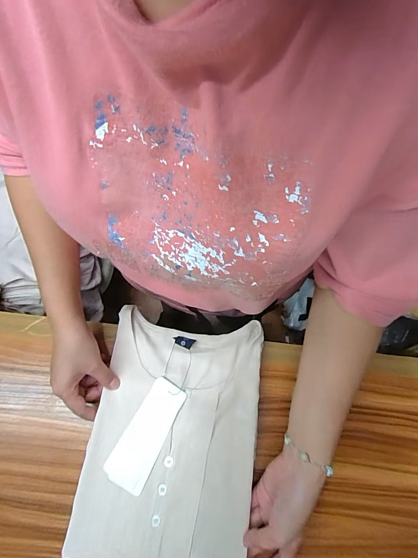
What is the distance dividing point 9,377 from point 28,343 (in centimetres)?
4.9

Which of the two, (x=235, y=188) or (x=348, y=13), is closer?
(x=348, y=13)

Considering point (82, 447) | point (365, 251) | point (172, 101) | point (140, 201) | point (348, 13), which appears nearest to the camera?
point (348, 13)

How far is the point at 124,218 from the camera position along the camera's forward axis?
23.0 cm

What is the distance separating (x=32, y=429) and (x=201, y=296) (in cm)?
29.8

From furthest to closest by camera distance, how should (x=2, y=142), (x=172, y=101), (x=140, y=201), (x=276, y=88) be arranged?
(x=2, y=142) > (x=140, y=201) > (x=172, y=101) > (x=276, y=88)

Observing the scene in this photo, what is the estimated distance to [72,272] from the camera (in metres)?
0.38

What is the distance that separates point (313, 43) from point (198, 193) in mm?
100

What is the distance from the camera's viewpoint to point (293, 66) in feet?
0.40

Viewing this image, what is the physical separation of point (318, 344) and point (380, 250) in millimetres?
128

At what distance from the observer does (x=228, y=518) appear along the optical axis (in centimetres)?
36.4

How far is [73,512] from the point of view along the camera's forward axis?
369 millimetres

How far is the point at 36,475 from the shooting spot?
40.9 cm

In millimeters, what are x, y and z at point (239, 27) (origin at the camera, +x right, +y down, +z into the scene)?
(12, -103, 110)

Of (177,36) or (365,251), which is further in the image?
(365,251)

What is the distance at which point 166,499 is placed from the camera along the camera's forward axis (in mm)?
368

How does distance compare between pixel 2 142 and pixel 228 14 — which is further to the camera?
pixel 2 142

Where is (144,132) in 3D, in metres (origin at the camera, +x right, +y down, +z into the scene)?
(-0.039, -0.091, 0.175)

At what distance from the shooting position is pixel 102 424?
0.40 meters

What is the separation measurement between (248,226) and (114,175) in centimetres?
10.1

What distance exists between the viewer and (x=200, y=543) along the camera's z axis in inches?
14.09

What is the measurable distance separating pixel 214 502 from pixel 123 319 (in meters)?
0.25

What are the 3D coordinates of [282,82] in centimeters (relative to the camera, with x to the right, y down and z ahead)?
(3.4, -9.2, 12.8)
